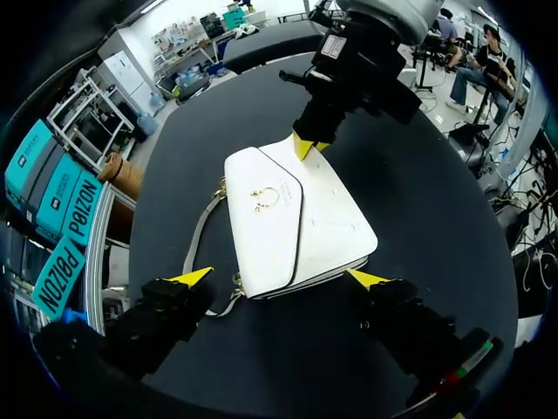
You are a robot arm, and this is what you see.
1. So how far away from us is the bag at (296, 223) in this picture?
17.0 cm.
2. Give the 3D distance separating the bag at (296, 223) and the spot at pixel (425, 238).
16.2 cm.
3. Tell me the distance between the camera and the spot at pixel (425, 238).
16.9 cm.
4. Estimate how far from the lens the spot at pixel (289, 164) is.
22.4 cm.
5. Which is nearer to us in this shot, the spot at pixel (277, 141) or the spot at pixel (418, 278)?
The spot at pixel (418, 278).
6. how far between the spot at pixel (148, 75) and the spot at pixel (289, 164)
509.9 cm.
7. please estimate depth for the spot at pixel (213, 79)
289.2 cm.
